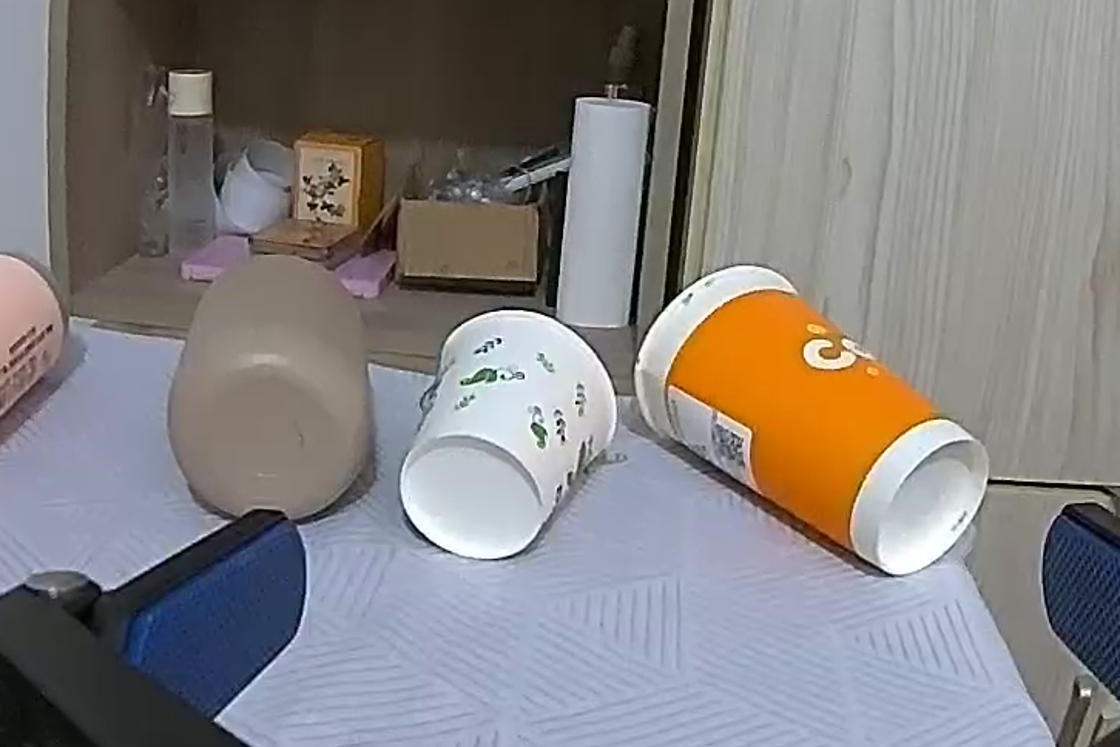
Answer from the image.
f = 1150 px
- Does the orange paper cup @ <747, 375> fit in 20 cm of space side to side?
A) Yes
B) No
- A)
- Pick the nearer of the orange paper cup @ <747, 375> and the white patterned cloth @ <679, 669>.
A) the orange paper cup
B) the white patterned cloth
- B)
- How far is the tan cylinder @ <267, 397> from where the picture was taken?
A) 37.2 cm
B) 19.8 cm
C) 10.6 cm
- A)
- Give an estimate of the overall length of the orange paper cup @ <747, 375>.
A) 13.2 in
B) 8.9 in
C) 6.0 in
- C)
